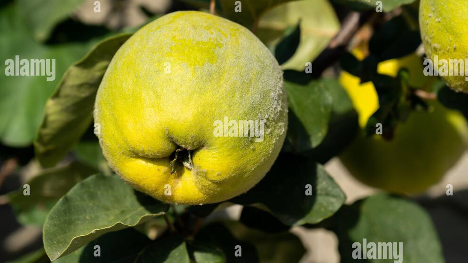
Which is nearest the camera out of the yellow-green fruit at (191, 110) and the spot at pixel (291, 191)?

the yellow-green fruit at (191, 110)

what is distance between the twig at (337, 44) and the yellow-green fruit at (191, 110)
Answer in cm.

17.0 cm

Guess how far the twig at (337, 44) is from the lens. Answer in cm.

49.1 cm

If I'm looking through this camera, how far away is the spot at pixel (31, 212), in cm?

59.0 cm

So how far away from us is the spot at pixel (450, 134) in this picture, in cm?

53.2 cm

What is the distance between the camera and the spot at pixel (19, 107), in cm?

59.7 cm

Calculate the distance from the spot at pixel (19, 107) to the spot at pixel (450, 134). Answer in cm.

27.5 cm

